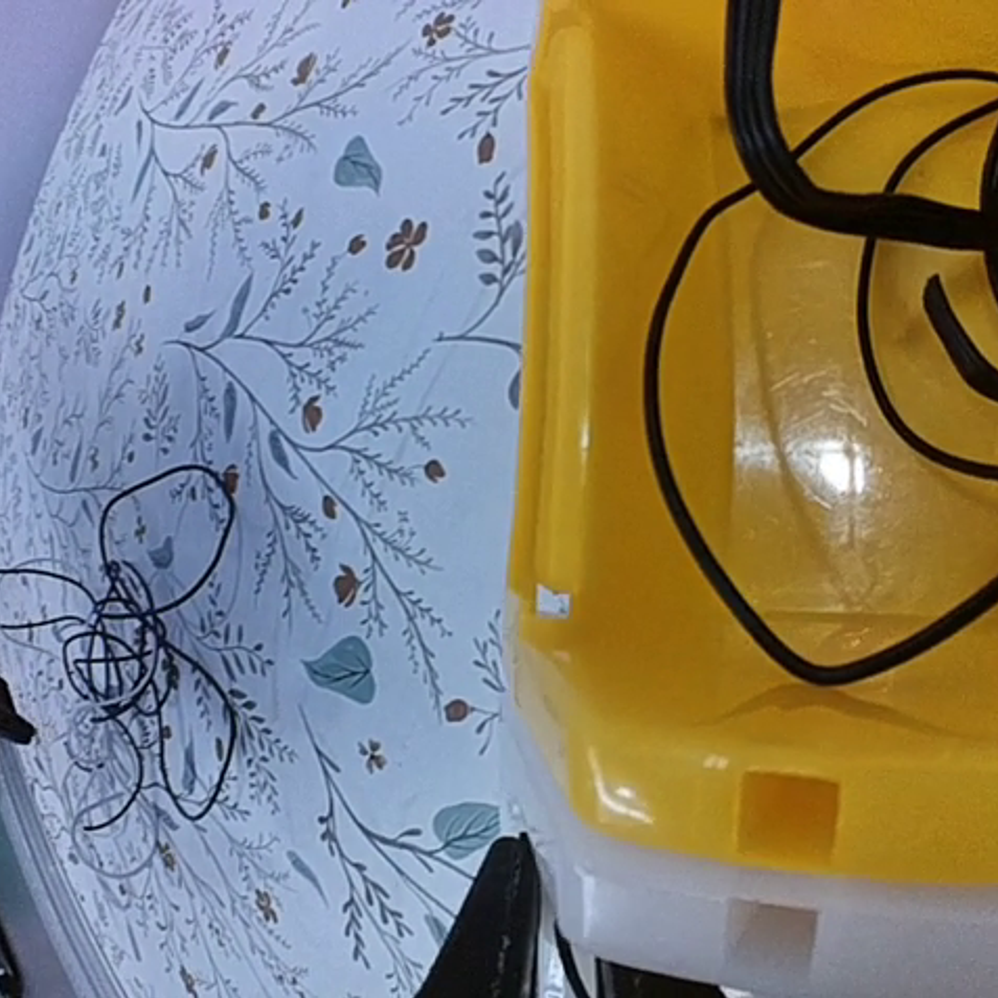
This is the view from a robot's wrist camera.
1. Before grasping the yellow bin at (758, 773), what lateral and vertical alignment move is needed in centimeters?
right 1.3, up 4.8
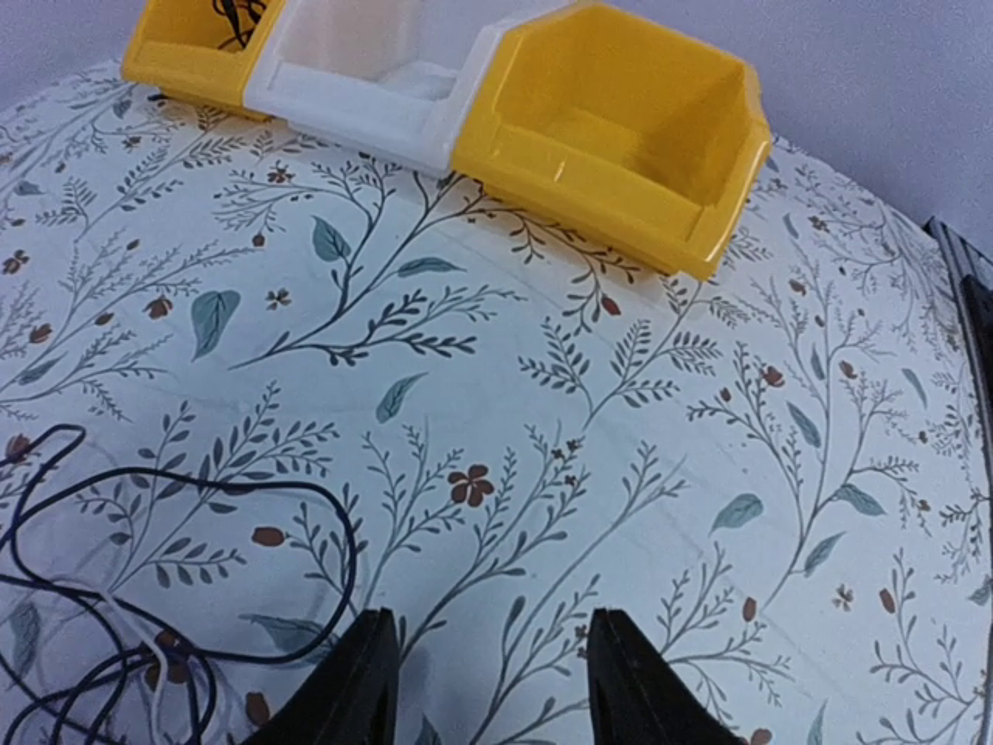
2. Before grasping the white bin at (419, 73), what lateral and vertical alignment move is needed in centimeters?
left 5.2, up 12.9
